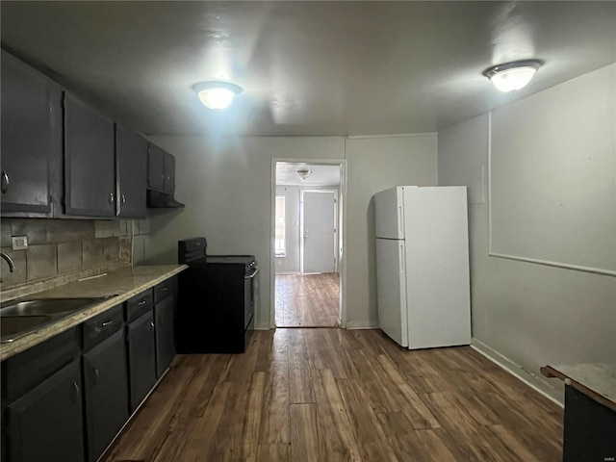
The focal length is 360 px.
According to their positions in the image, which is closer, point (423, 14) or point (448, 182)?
point (423, 14)

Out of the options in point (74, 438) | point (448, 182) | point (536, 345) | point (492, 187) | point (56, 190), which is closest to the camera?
point (74, 438)

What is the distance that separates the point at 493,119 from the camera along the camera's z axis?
3.22m

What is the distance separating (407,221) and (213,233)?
7.28 ft

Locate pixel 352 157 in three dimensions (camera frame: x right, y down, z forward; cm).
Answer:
(53, -88, 427)

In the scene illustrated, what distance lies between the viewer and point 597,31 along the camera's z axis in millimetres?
1842

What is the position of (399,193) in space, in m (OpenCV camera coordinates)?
(0.90, -0.36, 3.50)

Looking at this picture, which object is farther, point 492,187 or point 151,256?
point 151,256

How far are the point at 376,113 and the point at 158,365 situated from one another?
283 cm

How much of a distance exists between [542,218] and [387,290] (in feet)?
5.44

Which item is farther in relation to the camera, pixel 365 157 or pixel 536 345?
pixel 365 157

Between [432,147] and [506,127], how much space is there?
1.20 meters

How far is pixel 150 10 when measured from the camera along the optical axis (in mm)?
1642

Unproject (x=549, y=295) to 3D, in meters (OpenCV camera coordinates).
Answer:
(1.77, 0.48, 2.63)

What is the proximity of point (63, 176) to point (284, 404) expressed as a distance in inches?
78.7

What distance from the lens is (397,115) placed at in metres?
3.41

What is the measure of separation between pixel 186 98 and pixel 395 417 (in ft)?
9.23

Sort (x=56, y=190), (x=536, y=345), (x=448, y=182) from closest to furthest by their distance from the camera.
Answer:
(x=56, y=190)
(x=536, y=345)
(x=448, y=182)

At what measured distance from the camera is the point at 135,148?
2.91 m

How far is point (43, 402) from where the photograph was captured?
1.39m

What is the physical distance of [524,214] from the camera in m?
2.87

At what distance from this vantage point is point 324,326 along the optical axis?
4359mm

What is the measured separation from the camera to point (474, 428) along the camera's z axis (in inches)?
87.0
